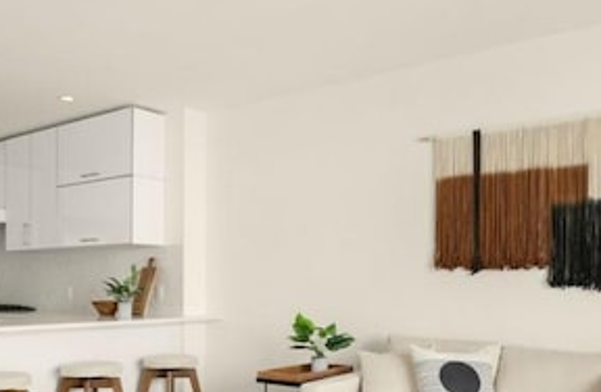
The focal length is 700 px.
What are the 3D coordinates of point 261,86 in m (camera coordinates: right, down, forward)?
(-0.27, -0.72, 4.83)

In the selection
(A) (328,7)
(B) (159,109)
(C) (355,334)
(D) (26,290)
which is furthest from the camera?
(D) (26,290)

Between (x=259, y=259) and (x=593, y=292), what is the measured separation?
2282mm

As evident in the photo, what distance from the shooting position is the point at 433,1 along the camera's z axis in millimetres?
3482

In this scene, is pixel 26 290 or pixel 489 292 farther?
pixel 26 290

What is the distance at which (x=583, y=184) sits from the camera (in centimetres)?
375

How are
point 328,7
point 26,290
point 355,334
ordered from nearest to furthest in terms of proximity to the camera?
1. point 328,7
2. point 355,334
3. point 26,290

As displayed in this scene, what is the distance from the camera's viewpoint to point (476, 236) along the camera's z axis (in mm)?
4043

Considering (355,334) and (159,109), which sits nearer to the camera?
(355,334)

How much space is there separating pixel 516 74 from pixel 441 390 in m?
1.83

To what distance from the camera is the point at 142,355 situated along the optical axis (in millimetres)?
4788

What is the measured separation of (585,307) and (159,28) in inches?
105

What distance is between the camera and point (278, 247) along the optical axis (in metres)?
4.94

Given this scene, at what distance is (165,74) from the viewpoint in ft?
14.8

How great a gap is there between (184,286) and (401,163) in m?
1.89

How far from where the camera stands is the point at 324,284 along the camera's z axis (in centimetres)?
467

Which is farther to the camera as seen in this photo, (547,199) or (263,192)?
(263,192)

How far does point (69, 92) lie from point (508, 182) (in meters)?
2.96

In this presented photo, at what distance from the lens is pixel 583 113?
3836 millimetres

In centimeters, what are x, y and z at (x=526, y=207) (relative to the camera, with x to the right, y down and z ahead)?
(124, 8, 391)

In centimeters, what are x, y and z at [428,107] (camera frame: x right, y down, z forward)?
(77, -52, 438)

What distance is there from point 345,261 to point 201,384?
5.33 ft

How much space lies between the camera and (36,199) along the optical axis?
5.77 metres
